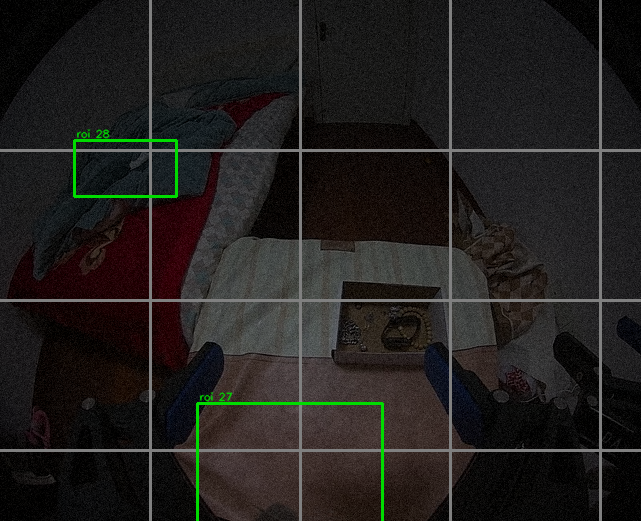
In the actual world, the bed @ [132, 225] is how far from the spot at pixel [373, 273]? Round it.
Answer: 68 cm.
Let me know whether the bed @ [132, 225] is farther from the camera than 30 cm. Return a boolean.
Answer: True
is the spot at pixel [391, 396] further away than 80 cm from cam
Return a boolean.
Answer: False
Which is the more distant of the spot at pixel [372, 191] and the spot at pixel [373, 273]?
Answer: The spot at pixel [372, 191].
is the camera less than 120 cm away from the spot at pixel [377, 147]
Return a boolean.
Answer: False
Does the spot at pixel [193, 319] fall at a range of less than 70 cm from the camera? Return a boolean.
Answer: True
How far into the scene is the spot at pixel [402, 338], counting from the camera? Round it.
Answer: 38 cm.
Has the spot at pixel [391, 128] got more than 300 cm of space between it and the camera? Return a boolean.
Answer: False
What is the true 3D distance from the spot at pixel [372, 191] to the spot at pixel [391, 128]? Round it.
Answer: 113 cm.
